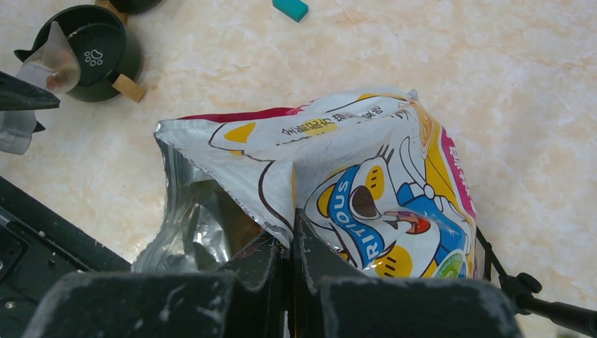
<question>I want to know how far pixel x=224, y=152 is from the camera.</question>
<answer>144 mm</answer>
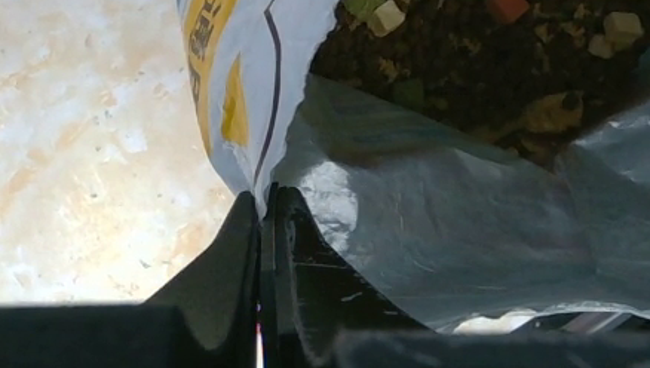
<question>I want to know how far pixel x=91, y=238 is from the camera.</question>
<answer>347 mm</answer>
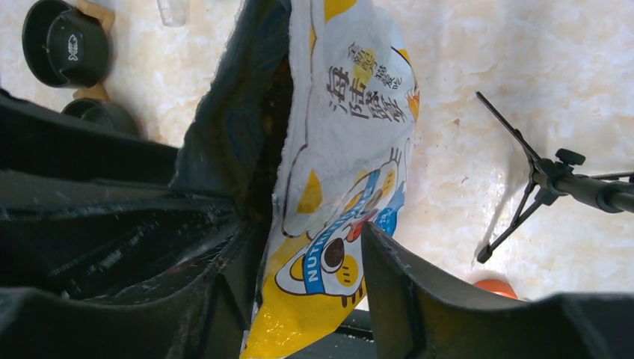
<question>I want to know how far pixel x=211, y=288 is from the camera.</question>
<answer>77 mm</answer>
